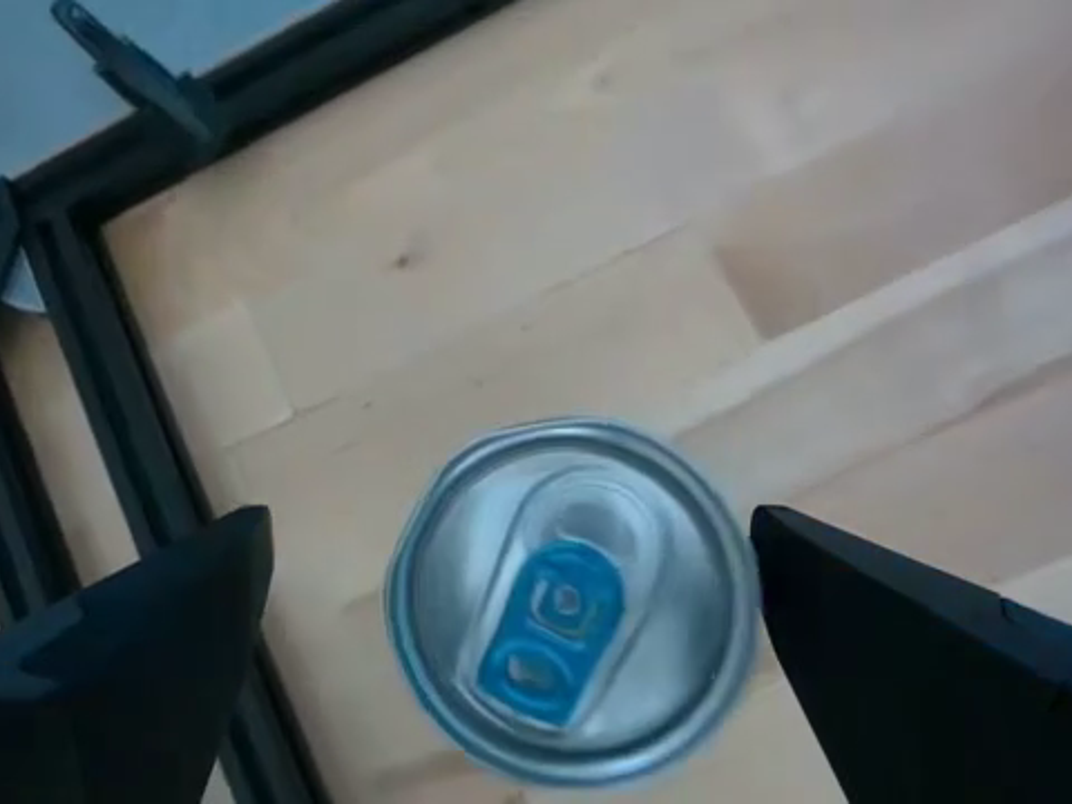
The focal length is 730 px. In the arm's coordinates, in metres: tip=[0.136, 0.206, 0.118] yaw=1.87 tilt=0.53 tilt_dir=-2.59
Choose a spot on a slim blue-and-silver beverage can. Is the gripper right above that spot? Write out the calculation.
Slim blue-and-silver beverage can: pixel (575, 601)
Going straight down, the gripper lands at: (502, 536)
Gap right in the picture ≈ 0.011 m
Gap up in the picture ≈ -0.009 m
Picture right, in the arm's axes = (cos(yaw), sin(yaw)) = (cos(1.87), sin(1.87)) = (-0.295, 0.956)
Picture up, in the arm's axes = (-sin(yaw), cos(yaw)) = (-0.956, -0.295)
Move = gap right · picture right + gap up · picture up = 0.011 · (-0.295, 0.956) + (-0.009) · (-0.956, -0.295) = (0.005, 0.013) m
New position = tip + move = (0.136, 0.206) + (0.005, 0.013) = (0.141, 0.219) m
Length of the move = √(0.005² + 0.013²) = 0.014 m
Lined up (within 0.02 m)? 0.014 < 0.02, so yes
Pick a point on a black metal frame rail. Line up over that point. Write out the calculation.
Black metal frame rail: pixel (141, 479)
Going straight down, the gripper lands at: (502, 536)
Gap right in the picture ≈ -0.127 m
Gap up in the picture ≈ 0.017 m
Picture right, in the arm's axes = (cos(yaw), sin(yaw)) = (cos(1.87), sin(1.87)) = (-0.295, 0.956)
Picture up, in the arm's axes = (-sin(yaw), cos(yaw)) = (-0.956, -0.295)
Move = gap right · picture right + gap up · picture up = -0.127 · (-0.295, 0.956) + 0.017 · (-0.956, -0.295) = (0.021, -0.126) m
New position = tip + move = (0.136, 0.206) + (0.021, -0.126) = (0.157, 0.080) m
Length of the move = √(0.021² + (-0.126)²) = 0.128 m
Lined up already (within 0.02 m)? 0.128 ≥ 0.02, so no
